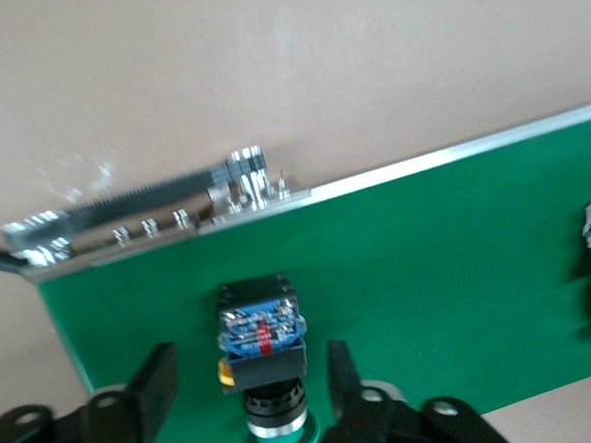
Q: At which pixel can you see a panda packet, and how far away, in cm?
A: Panda packet not found.
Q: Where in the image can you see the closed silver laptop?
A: Can't see any closed silver laptop.
